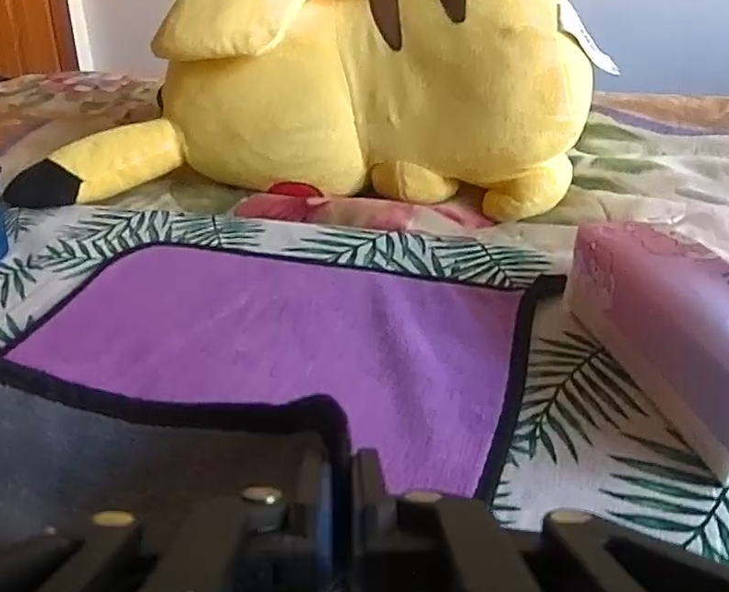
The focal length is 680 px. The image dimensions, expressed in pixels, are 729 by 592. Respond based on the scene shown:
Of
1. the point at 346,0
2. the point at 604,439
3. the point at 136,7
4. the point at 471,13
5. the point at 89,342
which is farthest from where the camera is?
the point at 136,7

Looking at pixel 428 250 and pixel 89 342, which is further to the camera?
pixel 428 250

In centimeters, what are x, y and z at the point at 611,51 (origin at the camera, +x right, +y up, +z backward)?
(56.0, 55.3, -140.8)

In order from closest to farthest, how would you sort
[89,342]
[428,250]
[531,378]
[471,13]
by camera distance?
[531,378] < [89,342] < [428,250] < [471,13]

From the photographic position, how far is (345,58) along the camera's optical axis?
54.8cm

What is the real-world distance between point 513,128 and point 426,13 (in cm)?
11.9

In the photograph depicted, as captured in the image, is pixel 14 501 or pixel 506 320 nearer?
pixel 14 501

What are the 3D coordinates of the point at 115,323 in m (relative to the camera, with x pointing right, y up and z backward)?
(-0.149, -0.016, -0.392)

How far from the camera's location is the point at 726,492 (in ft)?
0.877

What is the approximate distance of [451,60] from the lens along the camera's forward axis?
0.516 meters

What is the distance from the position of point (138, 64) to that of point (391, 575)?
197.9cm

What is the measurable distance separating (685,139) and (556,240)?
270 millimetres

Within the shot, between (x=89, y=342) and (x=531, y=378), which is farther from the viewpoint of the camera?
(x=89, y=342)

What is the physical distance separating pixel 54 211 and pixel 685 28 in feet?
4.437

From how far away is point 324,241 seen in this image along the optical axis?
475 millimetres

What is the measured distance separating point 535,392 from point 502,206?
25.8cm

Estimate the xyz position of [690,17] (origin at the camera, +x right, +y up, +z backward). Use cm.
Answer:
(72.4, 61.4, -130.2)

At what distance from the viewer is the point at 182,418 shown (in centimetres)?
16.9

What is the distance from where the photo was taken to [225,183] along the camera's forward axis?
0.596m

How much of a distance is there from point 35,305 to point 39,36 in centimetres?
159.8

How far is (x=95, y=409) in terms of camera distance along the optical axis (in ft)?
0.573

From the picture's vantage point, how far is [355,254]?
0.461 m

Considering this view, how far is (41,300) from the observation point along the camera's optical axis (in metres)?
0.427
